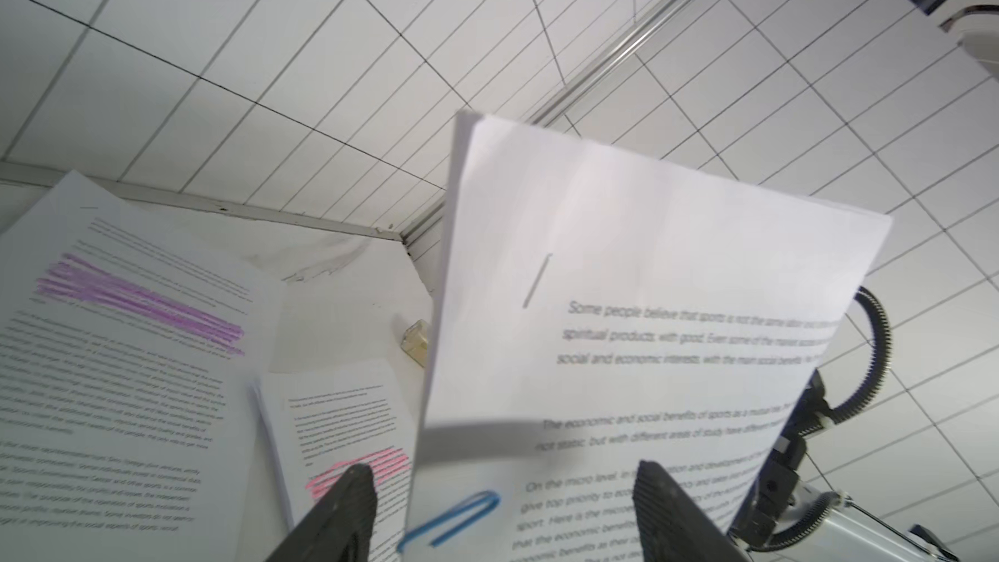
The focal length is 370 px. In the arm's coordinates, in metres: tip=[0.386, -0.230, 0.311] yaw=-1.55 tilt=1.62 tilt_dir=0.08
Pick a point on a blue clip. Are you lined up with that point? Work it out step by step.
Blue clip: pixel (485, 499)
Going straight down, the gripper lands at: (490, 481)
Error right in the image ≈ 0.005 m
Error up in the image ≈ 0.002 m
Image right, in the arm's axes = (cos(yaw), sin(yaw)) = (cos(-1.55), sin(-1.55)) = (0.021, -1.000)
Image up, in the arm's axes = (-sin(yaw), cos(yaw)) = (1.000, 0.021)
Move = error right × image right + error up × image up = 0.005 × (0.021, -1.000) + 0.002 × (1.000, 0.021) = (0.002, -0.005) m
Target = tip + move = (0.386, -0.230) + (0.002, -0.005) = (0.388, -0.235) m
Length of the move = √(0.002² + (-0.005)²) = 0.005 m
Lined up (within 0.02 m)? 0.005 < 0.02, so yes
